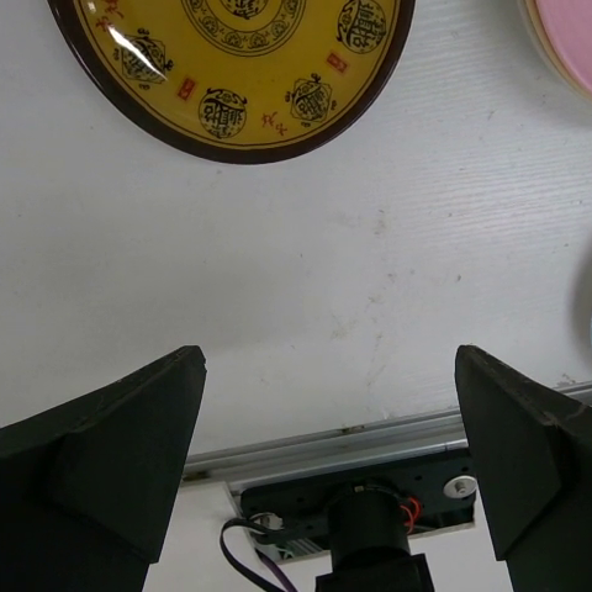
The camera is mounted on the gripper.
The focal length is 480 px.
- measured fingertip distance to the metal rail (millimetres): 247
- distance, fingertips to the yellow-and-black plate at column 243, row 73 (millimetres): 151
